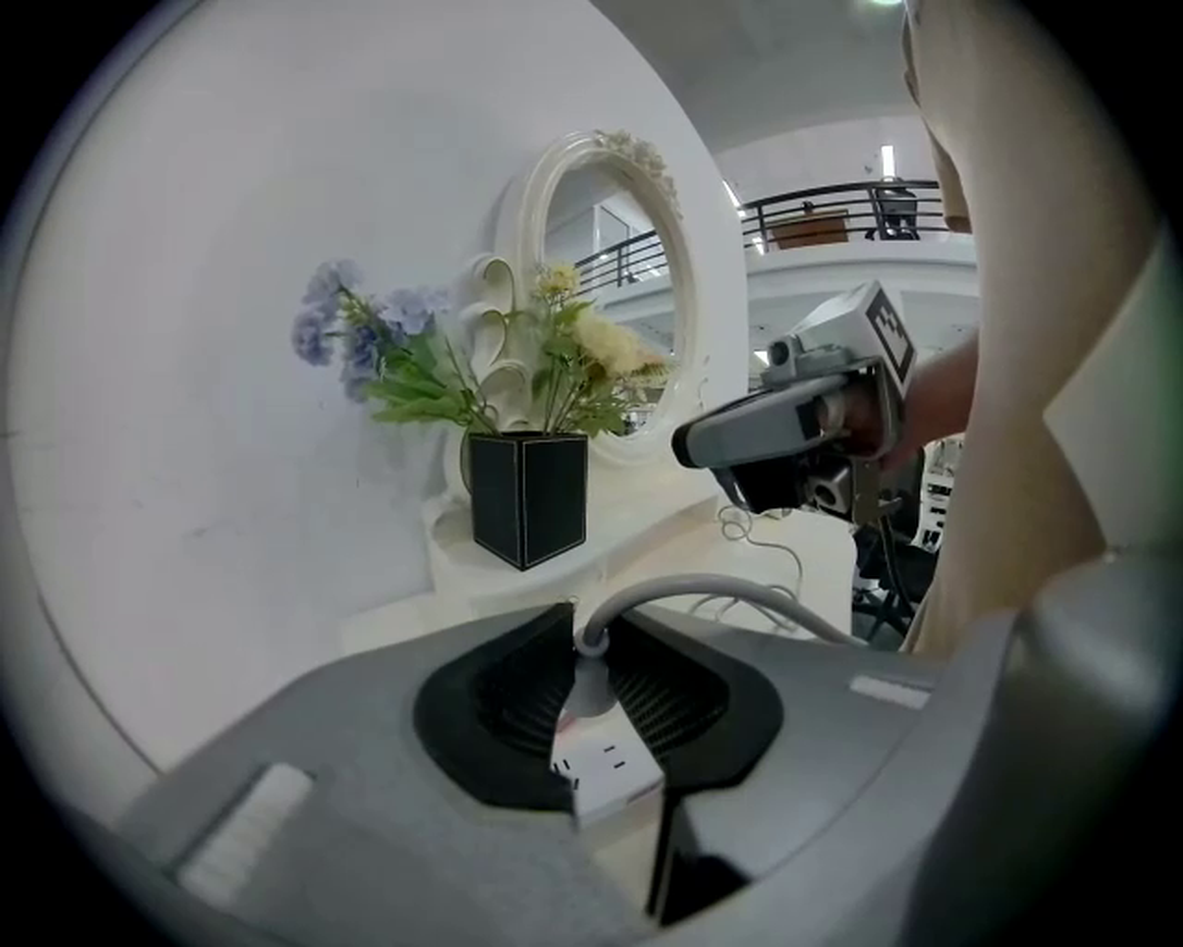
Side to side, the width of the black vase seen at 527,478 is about 4.5 inches.
